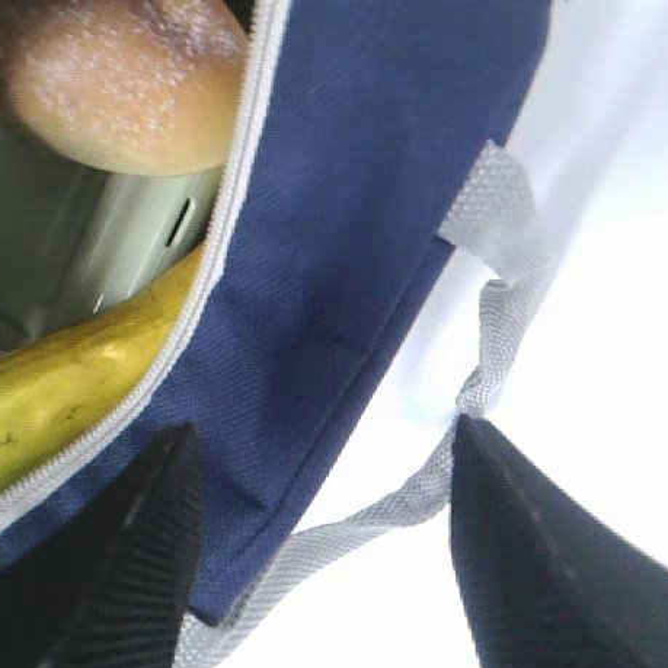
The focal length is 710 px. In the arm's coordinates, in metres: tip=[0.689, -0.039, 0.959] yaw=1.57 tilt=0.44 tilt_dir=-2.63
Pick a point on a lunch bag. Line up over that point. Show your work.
Lunch bag: at (114, 575)
Where the gripper would land: (409, 366)
Gap right in the picture ~ -0.013 m
Gap up in the picture ~ 0.001 m
Picture right, in the arm's axes = (cos(yaw), sin(yaw)) = (cos(1.57), sin(1.57)) = (0.001, 1.000)
Picture up, in the arm's axes = (-sin(yaw), cos(yaw)) = (-1.000, 0.001)
Move = gap right * picture right + gap up * picture up = -0.013 * (0.001, 1.000) + 0.001 * (-1.000, 0.001) = (-0.001, -0.013) m
Target = tip + move = (0.689, -0.039) + (-0.001, -0.013) = (0.688, -0.052) m
Distance to move = sqrt((-0.001)**2 + (-0.013)**2) = 0.013 m
Lined up to begin with (within 0.02 m)? 0.013 < 0.02, so yes
